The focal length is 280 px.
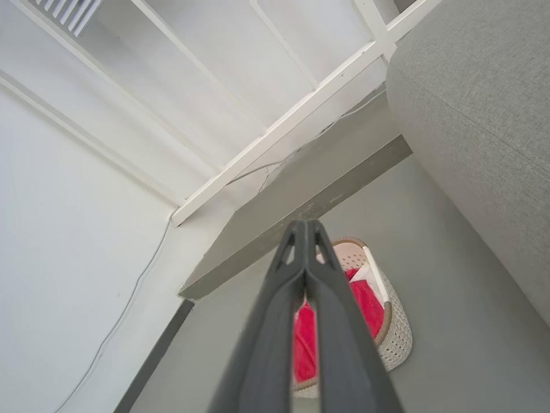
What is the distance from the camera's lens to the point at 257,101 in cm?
100.2

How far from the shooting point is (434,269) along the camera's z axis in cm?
50.4

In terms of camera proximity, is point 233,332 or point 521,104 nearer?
point 521,104

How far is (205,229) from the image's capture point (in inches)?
42.86

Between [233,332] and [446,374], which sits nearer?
[446,374]

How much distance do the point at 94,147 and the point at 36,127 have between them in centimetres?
14.5

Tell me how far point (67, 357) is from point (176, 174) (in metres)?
0.653

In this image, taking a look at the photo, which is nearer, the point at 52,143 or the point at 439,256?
the point at 439,256

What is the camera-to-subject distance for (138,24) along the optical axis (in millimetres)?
854

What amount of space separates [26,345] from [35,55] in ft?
2.636

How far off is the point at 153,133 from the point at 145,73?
0.194m

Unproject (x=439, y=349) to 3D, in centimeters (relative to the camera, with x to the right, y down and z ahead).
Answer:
(26.2, 22.8, 42.4)

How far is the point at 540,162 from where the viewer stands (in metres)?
0.186

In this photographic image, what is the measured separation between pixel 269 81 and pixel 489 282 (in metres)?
0.864

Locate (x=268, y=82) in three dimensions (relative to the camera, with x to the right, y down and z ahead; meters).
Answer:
(-0.020, -0.431, 0.975)

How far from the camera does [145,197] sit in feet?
3.173

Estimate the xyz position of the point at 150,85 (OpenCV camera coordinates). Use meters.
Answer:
(-0.415, -0.406, 0.967)

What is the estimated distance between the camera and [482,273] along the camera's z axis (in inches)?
17.30

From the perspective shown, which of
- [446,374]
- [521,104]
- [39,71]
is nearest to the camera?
[521,104]

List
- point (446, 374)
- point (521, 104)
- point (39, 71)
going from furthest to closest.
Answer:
1. point (39, 71)
2. point (446, 374)
3. point (521, 104)

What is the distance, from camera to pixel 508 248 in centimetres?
25.0

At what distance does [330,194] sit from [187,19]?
0.686m

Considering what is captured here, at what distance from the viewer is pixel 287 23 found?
868mm
